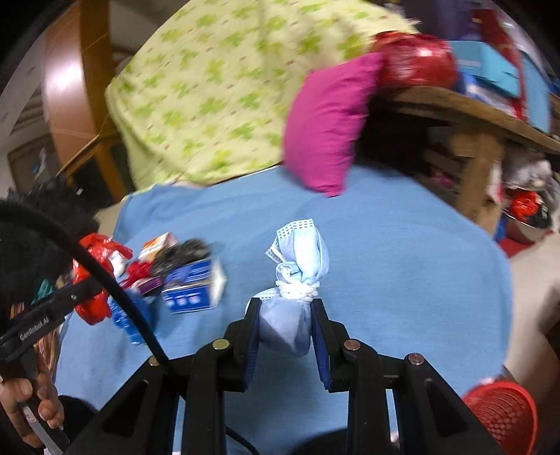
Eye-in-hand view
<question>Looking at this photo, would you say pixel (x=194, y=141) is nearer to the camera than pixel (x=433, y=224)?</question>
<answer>No</answer>
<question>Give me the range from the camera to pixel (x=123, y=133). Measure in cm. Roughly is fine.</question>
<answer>82 cm</answer>
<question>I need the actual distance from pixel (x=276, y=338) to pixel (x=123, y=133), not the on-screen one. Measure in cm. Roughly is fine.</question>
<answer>131 cm</answer>
